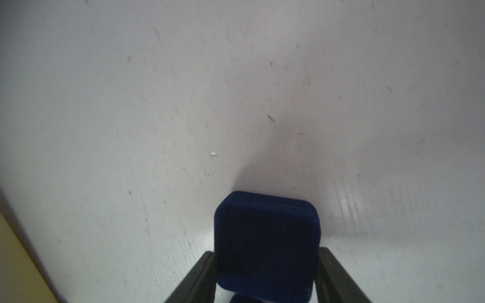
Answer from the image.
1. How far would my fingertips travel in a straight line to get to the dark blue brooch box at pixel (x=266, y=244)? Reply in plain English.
The Euclidean distance from the gripper fingertips to the dark blue brooch box at pixel (x=266, y=244) is 1.1 cm.
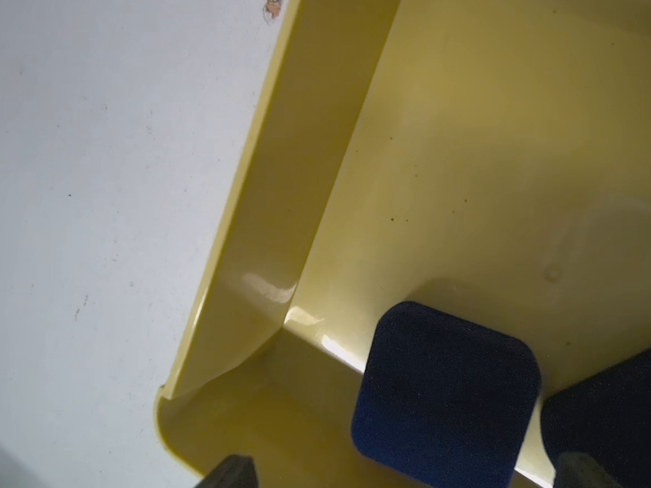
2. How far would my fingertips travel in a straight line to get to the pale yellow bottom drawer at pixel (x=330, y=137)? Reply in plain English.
The Euclidean distance from the gripper fingertips to the pale yellow bottom drawer at pixel (x=330, y=137) is 10.8 cm.
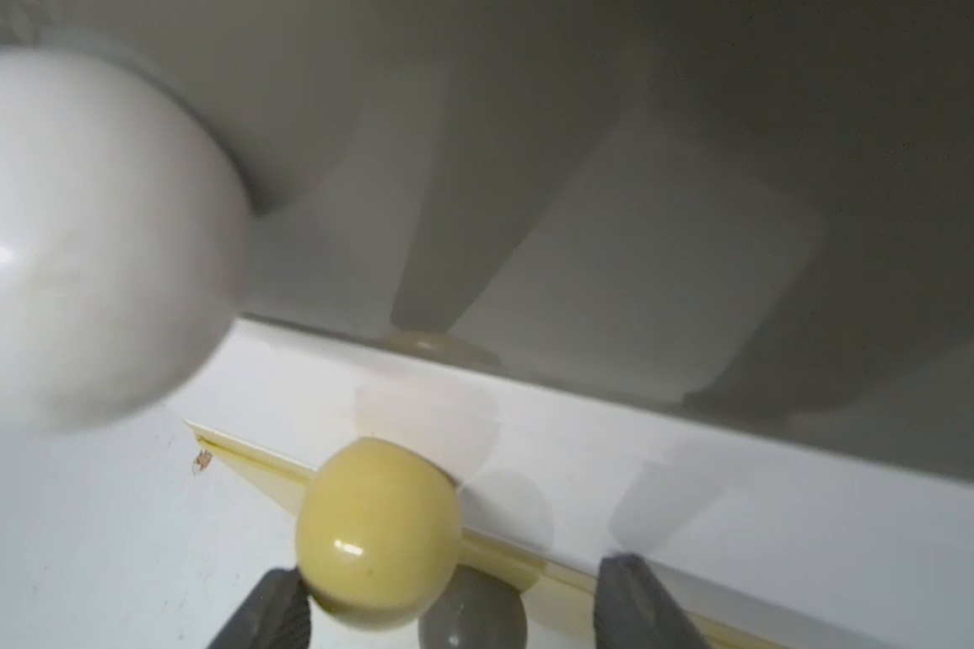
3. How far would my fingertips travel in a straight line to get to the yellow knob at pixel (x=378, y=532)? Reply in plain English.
The Euclidean distance from the gripper fingertips to the yellow knob at pixel (x=378, y=532) is 1.5 cm.
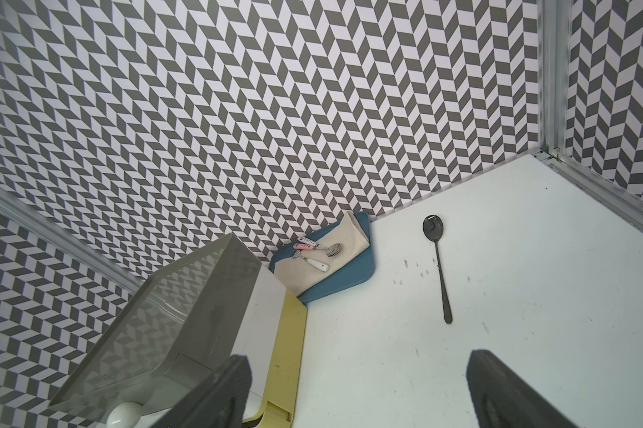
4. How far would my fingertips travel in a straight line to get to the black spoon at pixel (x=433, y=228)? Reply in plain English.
The Euclidean distance from the gripper fingertips to the black spoon at pixel (x=433, y=228) is 41.1 cm.
